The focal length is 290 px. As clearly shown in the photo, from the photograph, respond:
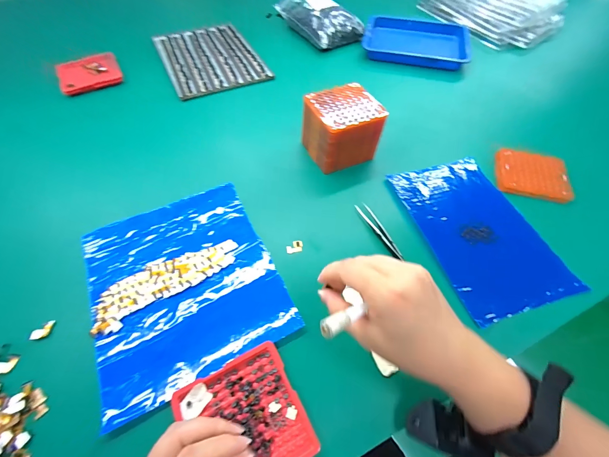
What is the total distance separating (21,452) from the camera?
9.48 inches

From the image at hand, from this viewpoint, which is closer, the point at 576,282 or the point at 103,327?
the point at 103,327

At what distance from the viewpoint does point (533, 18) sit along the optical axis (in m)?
0.645

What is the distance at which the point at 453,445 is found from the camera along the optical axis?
220mm

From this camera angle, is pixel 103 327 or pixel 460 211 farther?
pixel 460 211

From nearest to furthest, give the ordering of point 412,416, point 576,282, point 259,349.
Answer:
1. point 412,416
2. point 259,349
3. point 576,282

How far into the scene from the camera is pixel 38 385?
0.272m

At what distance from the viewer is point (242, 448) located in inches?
7.61

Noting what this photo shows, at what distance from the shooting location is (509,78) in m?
0.600

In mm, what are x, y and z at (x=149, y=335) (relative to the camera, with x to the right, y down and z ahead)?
(-159, 110, 299)

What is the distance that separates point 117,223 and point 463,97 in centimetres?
62.2

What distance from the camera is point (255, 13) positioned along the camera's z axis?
0.730 meters

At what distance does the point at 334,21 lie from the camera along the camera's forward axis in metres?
0.605

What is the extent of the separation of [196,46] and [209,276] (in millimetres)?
545

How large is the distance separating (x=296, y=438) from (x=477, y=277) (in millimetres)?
259

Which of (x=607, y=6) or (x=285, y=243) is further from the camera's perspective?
(x=607, y=6)

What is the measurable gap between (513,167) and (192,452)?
0.508 meters

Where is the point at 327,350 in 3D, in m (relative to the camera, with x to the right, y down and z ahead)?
(0.024, 0.124, 0.294)

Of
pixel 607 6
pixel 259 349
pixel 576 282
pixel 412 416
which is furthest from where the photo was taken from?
pixel 607 6

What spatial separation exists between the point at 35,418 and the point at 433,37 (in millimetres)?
893

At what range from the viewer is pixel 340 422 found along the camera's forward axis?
0.260 meters

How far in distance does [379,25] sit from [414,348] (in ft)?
2.393

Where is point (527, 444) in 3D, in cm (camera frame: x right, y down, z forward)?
(14.8, 14.3, 19.3)
